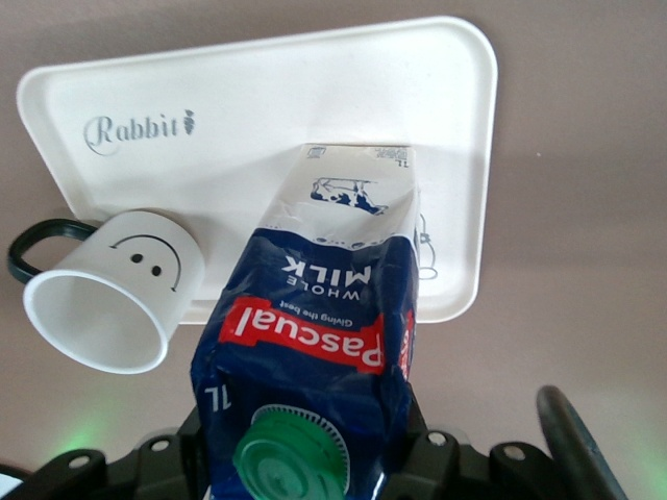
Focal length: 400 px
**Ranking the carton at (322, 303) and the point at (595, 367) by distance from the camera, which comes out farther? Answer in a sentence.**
The more distant is the point at (595, 367).

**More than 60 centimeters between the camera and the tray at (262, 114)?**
Nope

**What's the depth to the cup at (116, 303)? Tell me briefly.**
Around 29.8 centimeters.

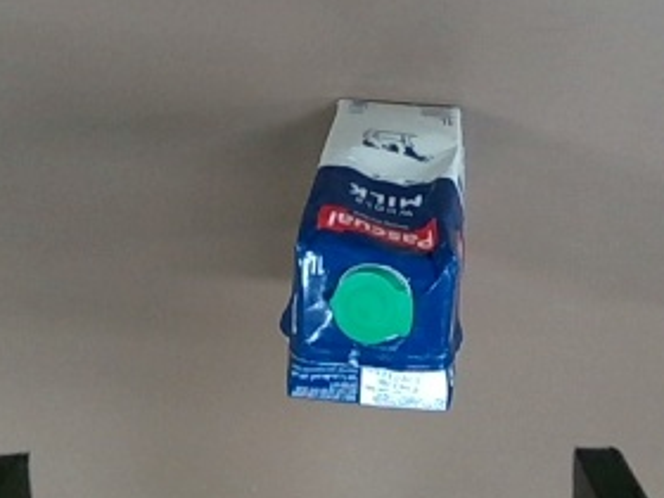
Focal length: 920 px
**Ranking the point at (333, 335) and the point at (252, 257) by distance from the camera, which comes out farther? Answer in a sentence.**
The more distant is the point at (252, 257).

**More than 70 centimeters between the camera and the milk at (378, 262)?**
Nope

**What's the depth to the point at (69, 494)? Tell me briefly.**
Around 70.6 centimeters.

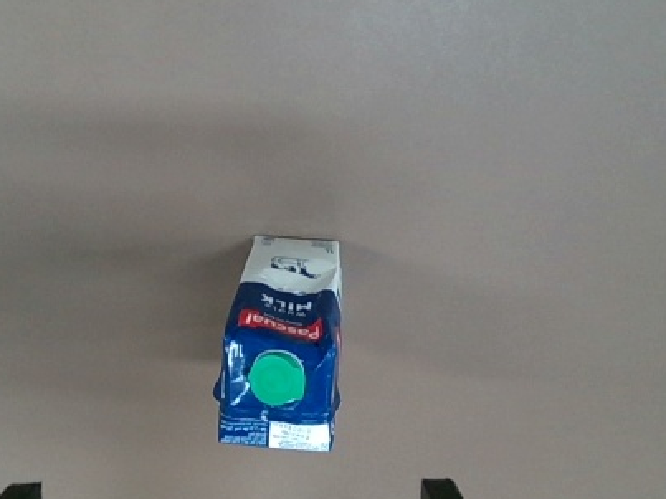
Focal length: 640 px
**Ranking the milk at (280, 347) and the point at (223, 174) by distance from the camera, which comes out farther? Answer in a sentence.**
The more distant is the point at (223, 174).

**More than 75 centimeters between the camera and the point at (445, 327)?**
Nope

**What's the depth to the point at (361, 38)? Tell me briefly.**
Around 51.7 centimeters.

